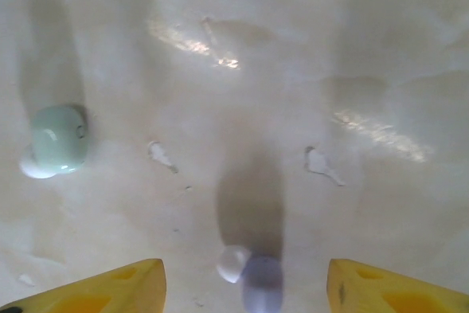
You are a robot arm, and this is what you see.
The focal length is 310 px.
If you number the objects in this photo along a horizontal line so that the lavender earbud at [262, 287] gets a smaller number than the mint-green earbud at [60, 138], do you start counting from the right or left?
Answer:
Right
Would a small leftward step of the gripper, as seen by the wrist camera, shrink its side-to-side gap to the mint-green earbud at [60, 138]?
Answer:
Yes
